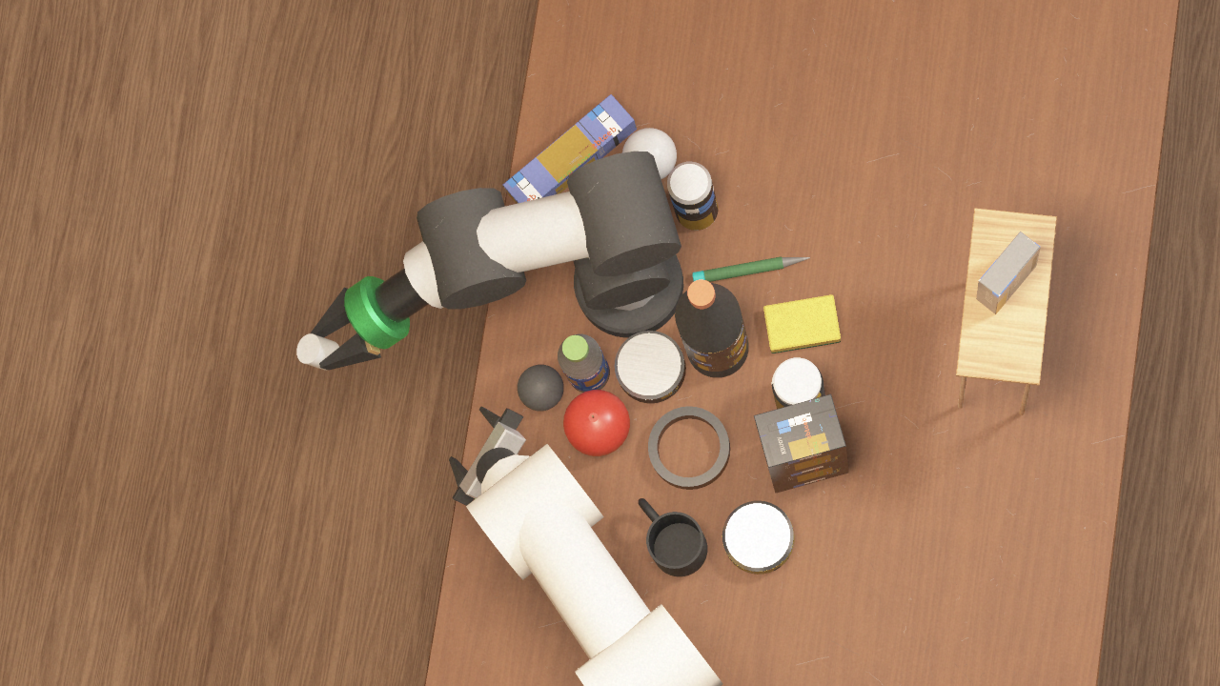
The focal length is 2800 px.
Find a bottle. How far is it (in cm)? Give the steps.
Location: (712, 329)
Edge pixels: (680, 336), (743, 319)
Size in the image = sqrt((743 - 680)**2 + (336 - 319)**2) = 65 px
Actual size ~ 7.5 cm
Depth = focal length * actual size / size in the image = 2800 * 7.5 / 65 = 323.1 cm
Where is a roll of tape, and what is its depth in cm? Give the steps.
Location: (682, 415)
Edge pixels: (670, 410), (707, 484)
Size in the image = sqrt((707 - 670)**2 + (484 - 410)**2) = 83 px
Actual size ~ 9.9 cm
Depth = focal length * actual size / size in the image = 2800 * 9.9 / 83 = 334.0 cm
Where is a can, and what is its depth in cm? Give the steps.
Location: (650, 367)
Edge pixels: (634, 334), (666, 398)
Size in the image = sqrt((666 - 634)**2 + (398 - 334)**2) = 72 px
Actual size ~ 8.8 cm
Depth = focal length * actual size / size in the image = 2800 * 8.8 / 72 = 342.2 cm
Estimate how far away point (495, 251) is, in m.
3.16
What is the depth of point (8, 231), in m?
4.24
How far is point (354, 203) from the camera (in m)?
4.19
